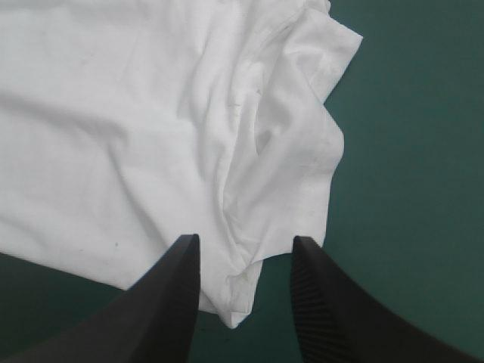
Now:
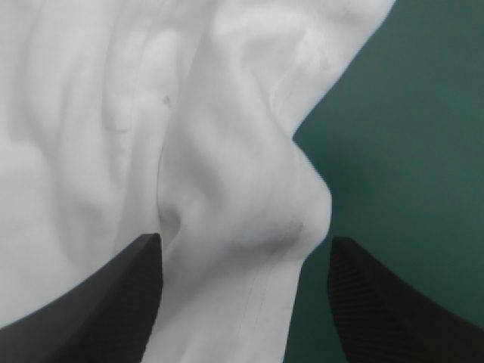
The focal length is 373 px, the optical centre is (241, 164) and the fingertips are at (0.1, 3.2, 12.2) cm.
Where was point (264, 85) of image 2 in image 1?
[306, 76]
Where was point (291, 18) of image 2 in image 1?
[316, 49]
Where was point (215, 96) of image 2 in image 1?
[284, 80]
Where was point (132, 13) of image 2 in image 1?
[244, 54]
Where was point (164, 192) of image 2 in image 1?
[259, 130]
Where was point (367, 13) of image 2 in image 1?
[349, 46]
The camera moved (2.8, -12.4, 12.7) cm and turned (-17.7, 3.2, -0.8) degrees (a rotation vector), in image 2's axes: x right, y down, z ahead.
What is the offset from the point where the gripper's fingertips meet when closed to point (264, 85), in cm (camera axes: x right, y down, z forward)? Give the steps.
Same point in image 1: (306, 76)
Lens distortion: small
With the camera's turn undone = (306, 76) rotated by (17.7, -3.2, 0.8) degrees = (294, -57)
Shift in y = -57 - 85 = -142 px
Pixels from centre = -57 - 164 = -221 px
Depth = (focal length * move down - pixels from centre * move ahead) / shift = (373 * (-12.4) - (-221) * 12.7) / (-142) = (-4625.2 - (-2806.7)) / (-142) = -1818.5 / (-142) = 12.8 cm
Right of the camera = (x - centre x) * depth / focal length = (264 - 241) * 12.8 / 373 = 0.8 cm
Down from the camera = (y - centre y) * depth / focal length = (85 - 164) * 12.8 / 373 = -2.7 cm
From the fingertips = (right, down, depth) - fingertips = (0.8, -2.7, 12.8) - (0.1, 3.2, 12.2) = (0.7, -5.9, 0.6) cm
Would the fingertips close on that exact spot? no
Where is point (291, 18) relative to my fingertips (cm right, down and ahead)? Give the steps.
Same point in image 1: (316, 49)
Lens distortion: small
With the camera's turn undone = (316, 49) rotated by (17.7, -3.2, 0.8) degrees = (307, -92)
Shift in y = -92 - 18 = -110 px
Pixels from centre = -92 - 164 = -256 px
Depth = (focal length * move down - pixels from centre * move ahead) / shift = (373 * (-12.4) - (-256) * 12.7) / (-110) = (-4625.2 - (-3251.2)) / (-110) = -1374 / (-110) = 12.5 cm
Right of the camera = (x - centre x) * depth / focal length = (291 - 241) * 12.5 / 373 = 1.7 cm
Down from the camera = (y - centre y) * depth / focal length = (18 - 164) * 12.5 / 373 = -4.9 cm
From the fingertips = (right, down, depth) - fingertips = (1.7, -4.9, 12.5) - (0.1, 3.2, 12.2) = (1.6, -8.1, 0.3) cm
Would the fingertips close on that exact spot? no
